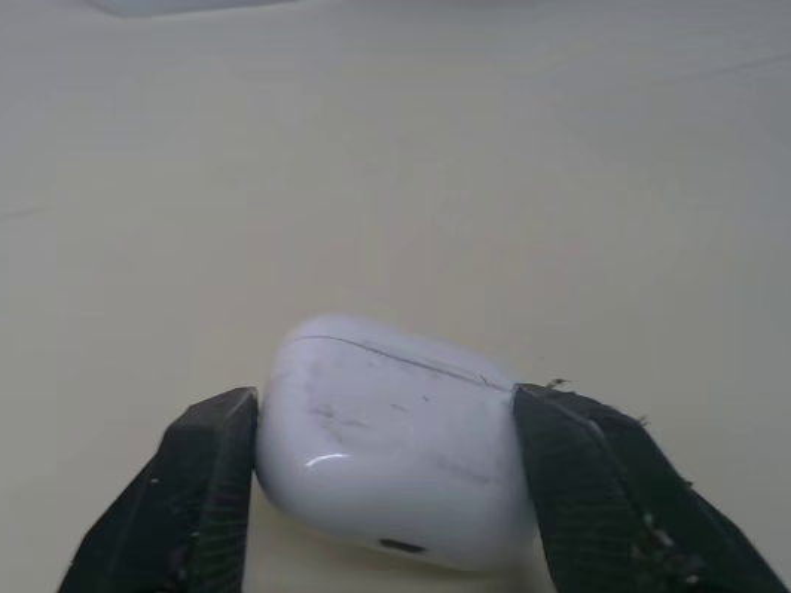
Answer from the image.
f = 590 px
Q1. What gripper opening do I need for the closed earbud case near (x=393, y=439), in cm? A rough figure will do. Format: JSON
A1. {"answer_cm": 4}

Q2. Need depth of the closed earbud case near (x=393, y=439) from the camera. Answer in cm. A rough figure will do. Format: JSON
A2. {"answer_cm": 9}

